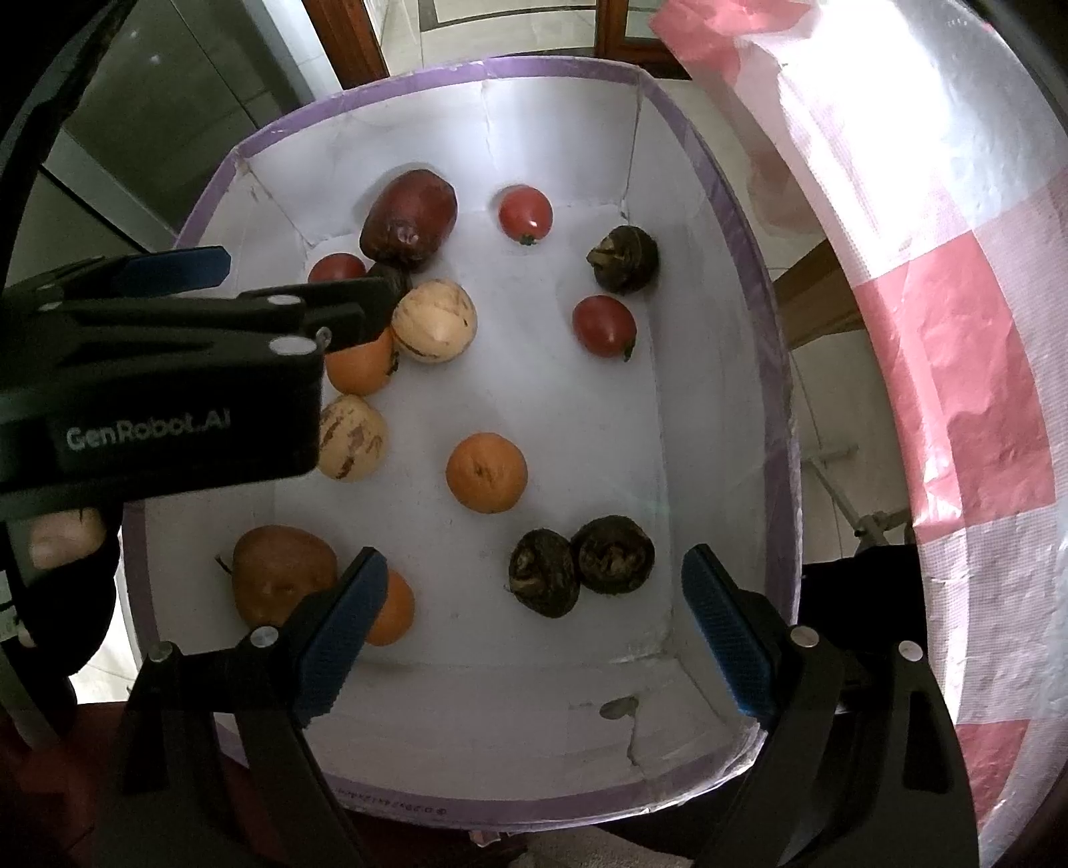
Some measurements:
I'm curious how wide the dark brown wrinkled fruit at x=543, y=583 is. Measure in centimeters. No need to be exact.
3 centimeters.
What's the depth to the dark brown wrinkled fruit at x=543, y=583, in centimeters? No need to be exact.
17 centimeters.
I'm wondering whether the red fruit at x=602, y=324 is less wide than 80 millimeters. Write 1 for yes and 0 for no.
1
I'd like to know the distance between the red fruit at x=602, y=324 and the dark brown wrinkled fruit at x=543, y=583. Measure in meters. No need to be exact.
0.13 meters.
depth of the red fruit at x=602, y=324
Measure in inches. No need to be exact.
8 inches.
